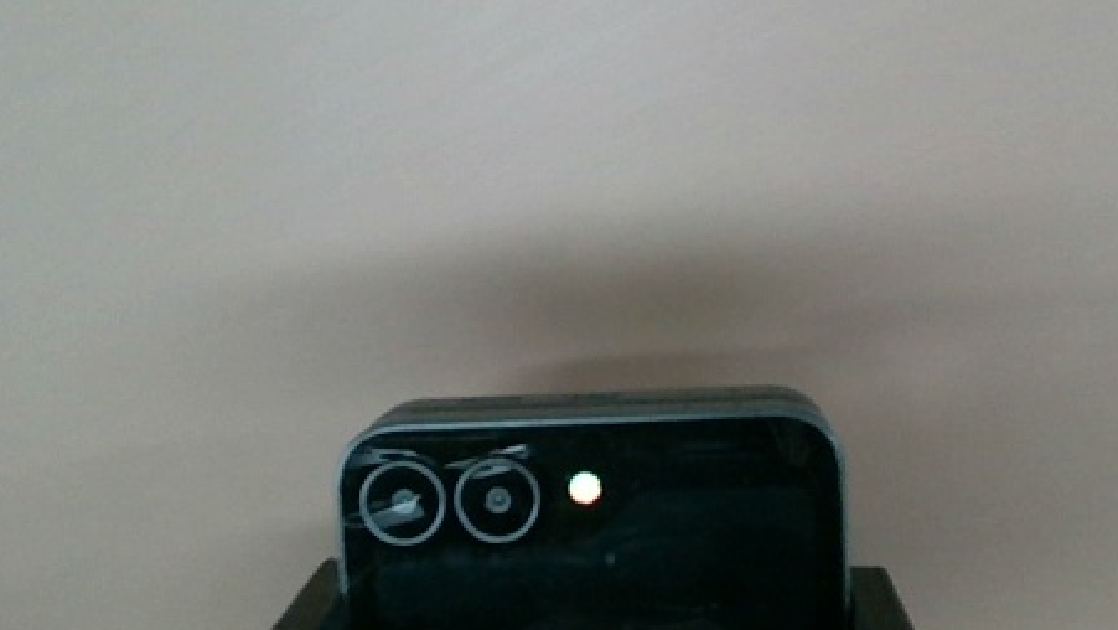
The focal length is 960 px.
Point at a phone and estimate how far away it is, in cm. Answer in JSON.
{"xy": [598, 584], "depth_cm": 13.9}
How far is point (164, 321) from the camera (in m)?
0.213
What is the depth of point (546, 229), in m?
0.216
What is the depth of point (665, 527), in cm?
13.9
